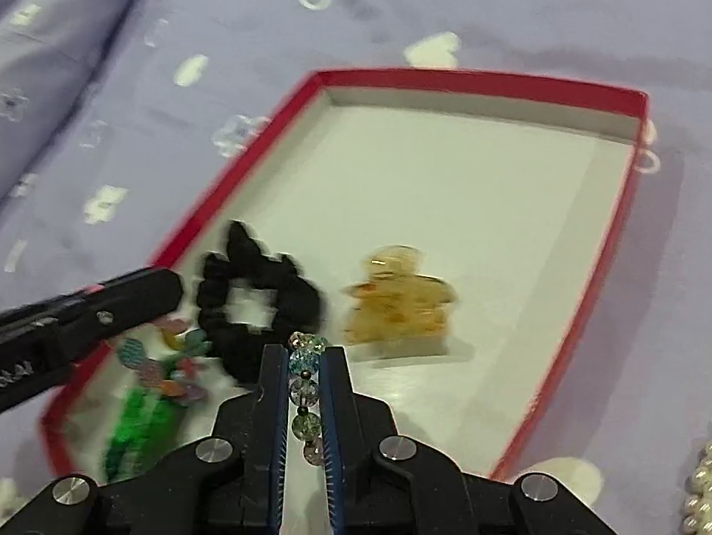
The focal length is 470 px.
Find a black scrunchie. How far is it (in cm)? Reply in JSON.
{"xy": [239, 346], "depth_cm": 19.8}
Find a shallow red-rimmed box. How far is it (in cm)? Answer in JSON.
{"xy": [508, 178], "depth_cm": 19.9}
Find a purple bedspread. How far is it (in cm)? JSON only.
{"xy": [80, 10], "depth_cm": 54.1}
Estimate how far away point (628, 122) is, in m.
0.164
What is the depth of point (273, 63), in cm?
35.6
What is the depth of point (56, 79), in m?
0.539
